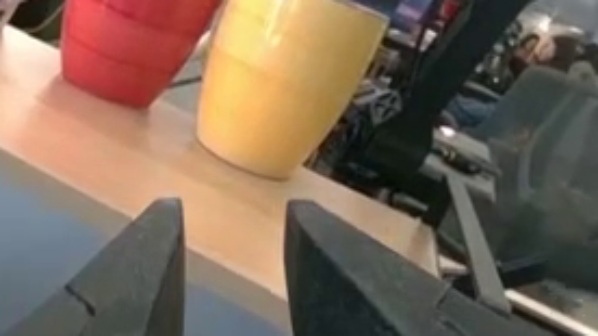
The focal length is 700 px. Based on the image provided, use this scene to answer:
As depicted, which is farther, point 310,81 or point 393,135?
point 393,135

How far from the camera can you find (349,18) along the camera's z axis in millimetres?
359

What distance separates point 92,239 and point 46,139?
0.260 meters

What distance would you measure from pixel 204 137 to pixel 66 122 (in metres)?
0.080

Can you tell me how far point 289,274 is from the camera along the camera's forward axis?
107mm

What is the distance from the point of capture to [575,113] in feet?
6.187

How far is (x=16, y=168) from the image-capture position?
266 mm

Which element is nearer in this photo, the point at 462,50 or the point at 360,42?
the point at 360,42

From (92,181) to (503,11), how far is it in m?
0.500

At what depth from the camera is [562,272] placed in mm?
755

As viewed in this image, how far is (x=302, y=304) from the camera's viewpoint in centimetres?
10.0

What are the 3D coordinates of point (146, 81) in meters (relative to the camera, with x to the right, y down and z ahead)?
(-0.091, -0.051, 0.404)

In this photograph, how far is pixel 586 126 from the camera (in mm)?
1865

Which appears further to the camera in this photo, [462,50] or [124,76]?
[462,50]

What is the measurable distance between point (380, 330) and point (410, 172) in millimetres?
648

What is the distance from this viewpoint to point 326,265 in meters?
0.090

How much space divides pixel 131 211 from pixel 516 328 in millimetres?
214

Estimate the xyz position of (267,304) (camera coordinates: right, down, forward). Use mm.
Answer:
(-13, 49, 264)

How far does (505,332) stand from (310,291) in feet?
0.102

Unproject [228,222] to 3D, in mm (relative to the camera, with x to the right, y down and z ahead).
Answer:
(-32, 23, 307)

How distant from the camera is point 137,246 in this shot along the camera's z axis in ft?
0.279
